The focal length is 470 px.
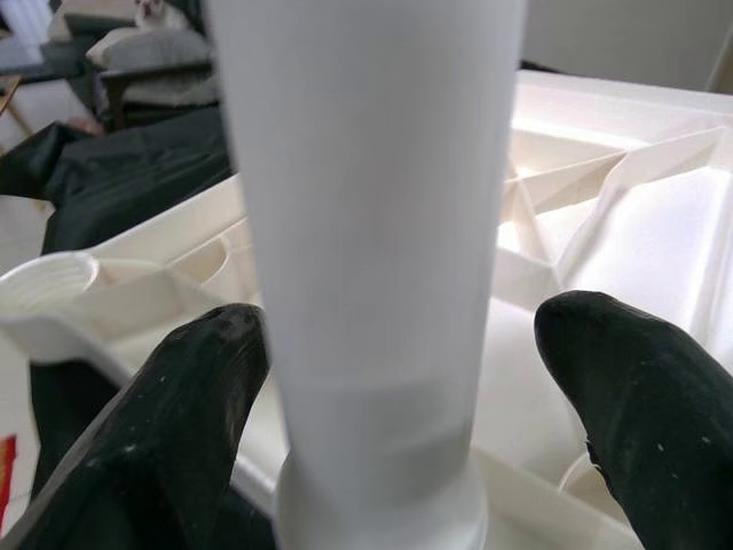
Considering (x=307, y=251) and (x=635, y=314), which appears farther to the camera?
(x=635, y=314)

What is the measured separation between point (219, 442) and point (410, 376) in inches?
1.14

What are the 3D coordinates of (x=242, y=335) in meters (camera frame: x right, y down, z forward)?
(-0.022, 0.011, 0.080)

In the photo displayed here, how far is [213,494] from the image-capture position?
0.204 ft

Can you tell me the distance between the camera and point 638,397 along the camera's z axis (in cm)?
6.7

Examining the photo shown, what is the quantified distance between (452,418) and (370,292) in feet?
0.087

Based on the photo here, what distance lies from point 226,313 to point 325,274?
36mm

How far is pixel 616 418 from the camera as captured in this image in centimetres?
7.0

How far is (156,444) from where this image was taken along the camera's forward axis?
58 mm

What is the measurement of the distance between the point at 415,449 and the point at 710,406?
4.0cm

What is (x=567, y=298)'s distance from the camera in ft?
0.307

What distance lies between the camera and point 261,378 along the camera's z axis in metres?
0.082

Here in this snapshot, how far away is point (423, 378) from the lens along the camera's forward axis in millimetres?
63

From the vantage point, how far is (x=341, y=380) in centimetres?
6.5

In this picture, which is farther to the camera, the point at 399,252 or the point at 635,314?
the point at 635,314

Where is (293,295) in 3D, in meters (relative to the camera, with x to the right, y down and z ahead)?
(-0.010, 0.003, 0.060)

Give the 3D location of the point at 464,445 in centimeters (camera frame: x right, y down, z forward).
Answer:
(1.6, 2.9, 7.7)

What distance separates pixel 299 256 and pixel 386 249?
0.011 m

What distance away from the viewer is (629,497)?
6.8 cm
